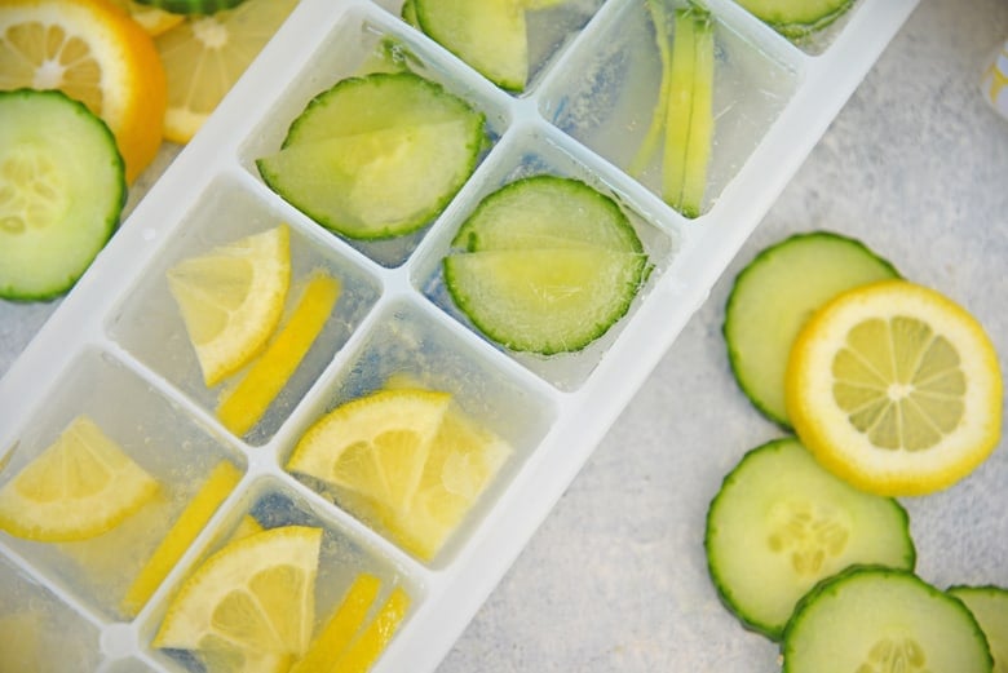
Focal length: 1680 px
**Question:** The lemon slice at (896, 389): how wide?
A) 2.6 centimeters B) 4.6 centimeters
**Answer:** B)

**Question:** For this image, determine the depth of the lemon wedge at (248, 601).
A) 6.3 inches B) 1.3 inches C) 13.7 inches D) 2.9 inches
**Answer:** C)

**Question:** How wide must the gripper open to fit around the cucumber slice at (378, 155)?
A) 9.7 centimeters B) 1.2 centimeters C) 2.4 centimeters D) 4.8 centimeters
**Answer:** D)

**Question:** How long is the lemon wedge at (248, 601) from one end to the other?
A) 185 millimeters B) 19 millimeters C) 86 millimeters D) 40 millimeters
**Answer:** D)

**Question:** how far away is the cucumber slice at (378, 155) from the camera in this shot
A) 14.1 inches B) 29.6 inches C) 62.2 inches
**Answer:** A)

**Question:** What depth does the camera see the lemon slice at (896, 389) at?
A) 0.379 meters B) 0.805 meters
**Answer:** A)

